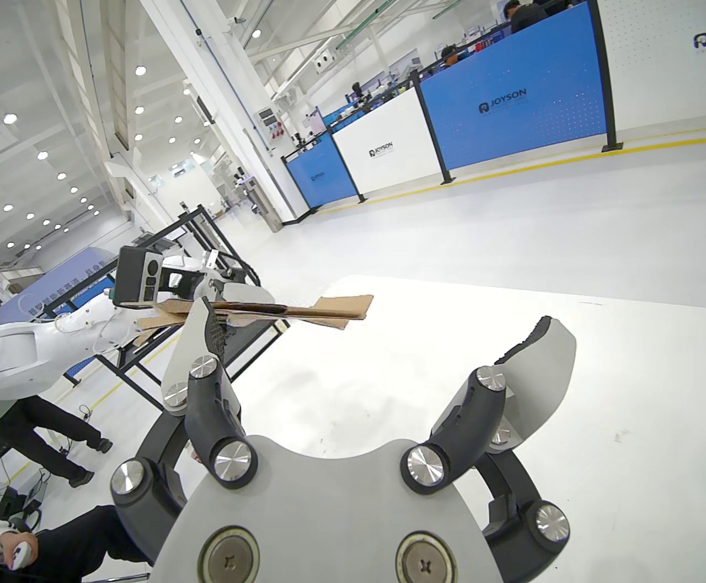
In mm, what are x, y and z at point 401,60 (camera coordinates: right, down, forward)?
(1207, -3822, 4045)

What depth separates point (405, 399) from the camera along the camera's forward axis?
44.0 centimetres

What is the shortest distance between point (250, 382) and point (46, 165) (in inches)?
233.34

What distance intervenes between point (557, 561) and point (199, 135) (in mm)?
6989

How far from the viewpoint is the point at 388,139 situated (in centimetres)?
309.5

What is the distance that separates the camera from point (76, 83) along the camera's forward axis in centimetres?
320.3

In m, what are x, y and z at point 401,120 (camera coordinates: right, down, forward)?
(0.810, -1.928, 2.840)

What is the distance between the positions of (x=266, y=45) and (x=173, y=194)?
10.663ft

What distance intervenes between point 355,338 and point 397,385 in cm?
17.9

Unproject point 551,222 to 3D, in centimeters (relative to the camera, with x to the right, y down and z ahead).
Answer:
(138.5, -43.8, 151.6)

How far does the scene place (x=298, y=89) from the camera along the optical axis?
5.02 metres

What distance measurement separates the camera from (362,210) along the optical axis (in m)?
3.73

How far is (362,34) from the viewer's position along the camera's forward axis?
4138 millimetres

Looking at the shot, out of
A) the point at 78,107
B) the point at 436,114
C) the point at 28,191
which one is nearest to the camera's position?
the point at 436,114

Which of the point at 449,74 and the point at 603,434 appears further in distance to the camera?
the point at 449,74

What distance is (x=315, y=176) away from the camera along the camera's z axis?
13.519 ft

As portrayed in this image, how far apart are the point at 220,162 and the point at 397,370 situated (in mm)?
6000

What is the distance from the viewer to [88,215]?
16.101 feet

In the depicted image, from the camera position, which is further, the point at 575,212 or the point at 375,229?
the point at 375,229

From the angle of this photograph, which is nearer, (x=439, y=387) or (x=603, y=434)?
(x=603, y=434)

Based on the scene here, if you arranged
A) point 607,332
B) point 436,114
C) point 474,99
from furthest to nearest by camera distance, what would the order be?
1. point 436,114
2. point 474,99
3. point 607,332

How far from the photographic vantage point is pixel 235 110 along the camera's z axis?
3.35 m

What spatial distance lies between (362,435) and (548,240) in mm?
1658
